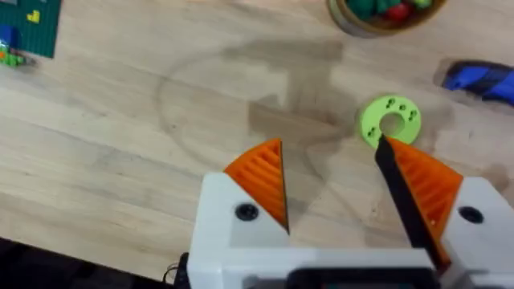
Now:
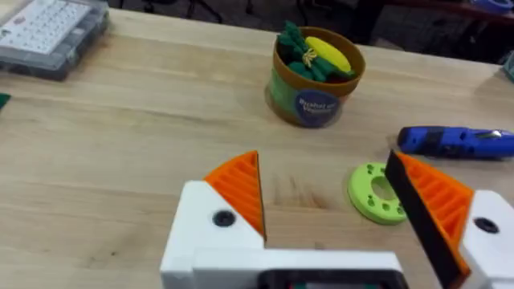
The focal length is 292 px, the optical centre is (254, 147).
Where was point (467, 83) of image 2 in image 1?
[474, 159]
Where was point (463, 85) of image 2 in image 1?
[469, 161]
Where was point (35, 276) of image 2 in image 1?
out of view
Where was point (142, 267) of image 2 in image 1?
out of view
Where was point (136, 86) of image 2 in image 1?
[161, 153]
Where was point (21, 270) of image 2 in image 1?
out of view
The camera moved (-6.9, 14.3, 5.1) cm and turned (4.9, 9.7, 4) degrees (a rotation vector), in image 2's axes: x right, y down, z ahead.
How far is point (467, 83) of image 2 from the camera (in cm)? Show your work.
In image 1: (474, 159)
Lens distortion: small
Without the rotation = (474, 159) rotated by (-4.9, -9.7, -4) degrees = (407, 169)
Shift in y = 169 − 83 = 86 px
Pixels from centre = 169 − 147 = 22 px
Depth = (focal length × move down − pixels from centre × move ahead) / shift = (292 × 14.3 − 22 × 5.1) / 86 = (4175.6 − 112.2) / 86 = 4063.4 / 86 = 47.2 cm
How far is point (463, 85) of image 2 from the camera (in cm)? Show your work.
In image 1: (469, 161)
Lens distortion: small
Without the rotation = (469, 161) rotated by (-4.9, -9.7, -4) degrees = (403, 172)
Shift in y = 172 − 85 = 87 px
Pixels from centre = 172 − 147 = 25 px
Depth = (focal length × move down − pixels from centre × move ahead) / shift = (292 × 14.3 − 25 × 5.1) / 87 = (4175.6 − 127.5) / 87 = 4048.1 / 87 = 46.5 cm
